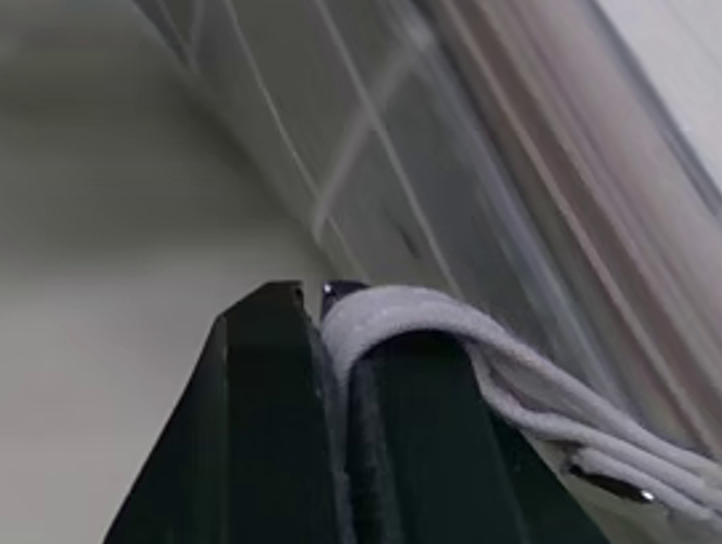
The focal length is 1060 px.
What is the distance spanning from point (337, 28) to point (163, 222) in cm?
7.3

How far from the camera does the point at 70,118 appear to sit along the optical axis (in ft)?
0.613

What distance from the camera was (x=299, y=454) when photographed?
2.64 inches

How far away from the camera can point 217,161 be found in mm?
197

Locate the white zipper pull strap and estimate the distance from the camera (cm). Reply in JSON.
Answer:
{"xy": [563, 406], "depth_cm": 8.5}

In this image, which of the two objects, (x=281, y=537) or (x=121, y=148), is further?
(x=121, y=148)

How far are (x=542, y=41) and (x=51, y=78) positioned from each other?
120 millimetres

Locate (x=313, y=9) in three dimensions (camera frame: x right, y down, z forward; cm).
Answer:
(-0.6, -3.1, 12.3)

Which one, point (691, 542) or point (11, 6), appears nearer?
point (691, 542)

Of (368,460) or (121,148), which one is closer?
(368,460)

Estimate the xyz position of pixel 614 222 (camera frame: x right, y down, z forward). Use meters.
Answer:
(0.022, -0.004, 0.098)

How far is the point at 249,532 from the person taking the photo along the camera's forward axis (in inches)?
2.45

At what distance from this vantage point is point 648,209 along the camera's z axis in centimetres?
9.7

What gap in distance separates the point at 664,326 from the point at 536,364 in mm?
20

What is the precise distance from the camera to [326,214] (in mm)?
160

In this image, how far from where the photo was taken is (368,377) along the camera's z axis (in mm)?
74

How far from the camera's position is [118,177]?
184 mm

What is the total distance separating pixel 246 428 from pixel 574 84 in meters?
0.046
